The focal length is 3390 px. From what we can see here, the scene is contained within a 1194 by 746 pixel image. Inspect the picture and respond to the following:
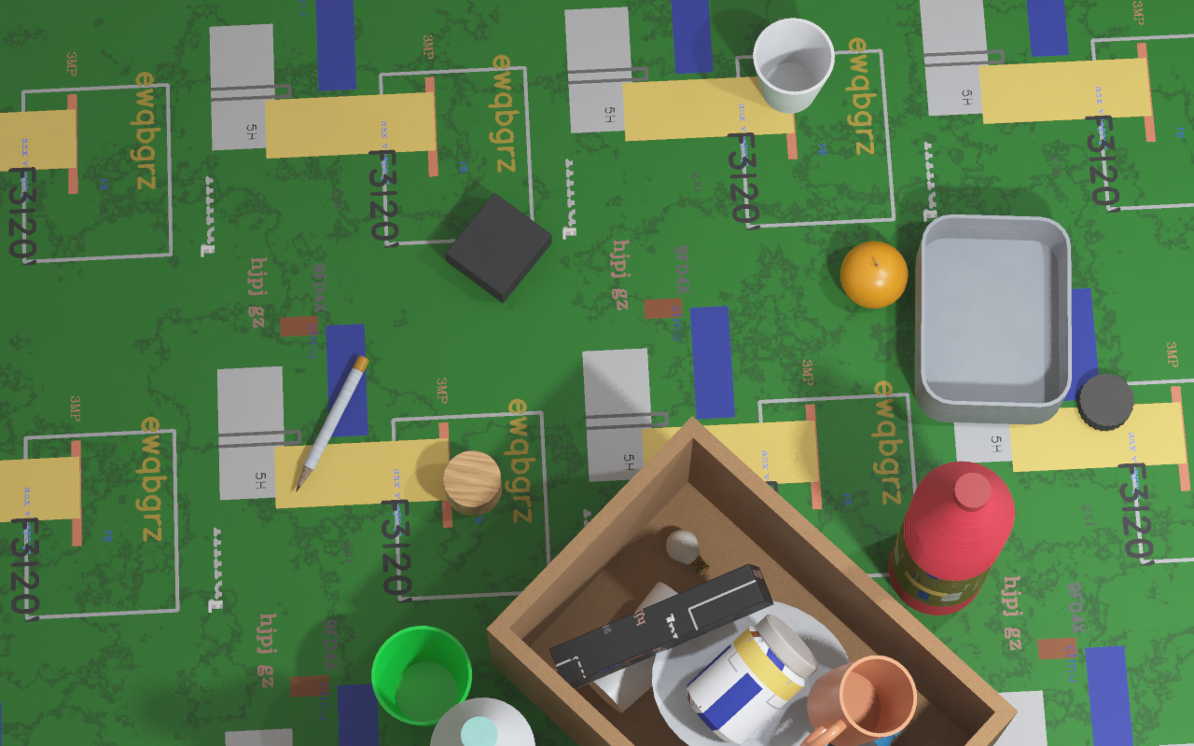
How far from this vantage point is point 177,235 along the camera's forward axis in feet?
10.443

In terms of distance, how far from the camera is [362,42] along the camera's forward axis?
3.234 metres

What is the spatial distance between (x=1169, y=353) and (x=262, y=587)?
0.867 meters

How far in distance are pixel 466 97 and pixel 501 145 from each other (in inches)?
2.32

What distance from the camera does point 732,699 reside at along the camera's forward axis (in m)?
2.886

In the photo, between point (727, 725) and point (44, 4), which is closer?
point (727, 725)

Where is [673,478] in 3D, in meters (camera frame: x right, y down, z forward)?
(0.069, 0.095, 3.038)

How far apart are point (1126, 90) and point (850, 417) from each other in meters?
0.418

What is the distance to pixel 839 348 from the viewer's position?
3154 millimetres

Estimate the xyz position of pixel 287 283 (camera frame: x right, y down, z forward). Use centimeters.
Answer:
(-28.9, -8.4, 317.1)

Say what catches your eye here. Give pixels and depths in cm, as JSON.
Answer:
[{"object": "bulb", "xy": [686, 550], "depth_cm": 307.3}, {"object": "cylinder", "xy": [472, 483], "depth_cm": 308.1}]

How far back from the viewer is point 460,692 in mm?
3038

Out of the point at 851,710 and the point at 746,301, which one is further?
the point at 746,301

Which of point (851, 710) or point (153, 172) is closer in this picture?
point (851, 710)

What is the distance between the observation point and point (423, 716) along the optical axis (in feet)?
10.036

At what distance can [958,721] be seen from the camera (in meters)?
3.034

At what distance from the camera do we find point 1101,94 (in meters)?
3.220

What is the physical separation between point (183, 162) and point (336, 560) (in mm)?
413
